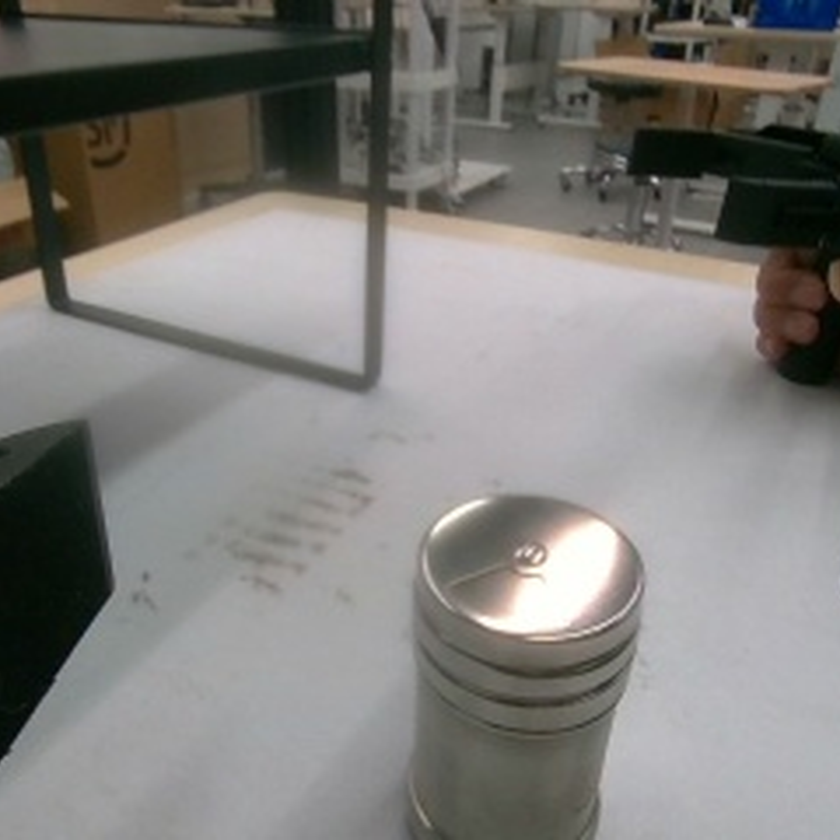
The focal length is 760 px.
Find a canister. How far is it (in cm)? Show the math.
Position in the image: (530, 677)
Endpoints: (415, 665), (629, 671)
Size in the image = sqrt((629 - 415)^2 + (671 - 665)^2) = 214 px
Actual size: about 3.7 cm
Distance = focal length * actual size / size in the image = 760 * 3.7 / 214 = 13.1 cm
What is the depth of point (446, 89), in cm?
272.0
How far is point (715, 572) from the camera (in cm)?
25.1
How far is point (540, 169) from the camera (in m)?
3.557
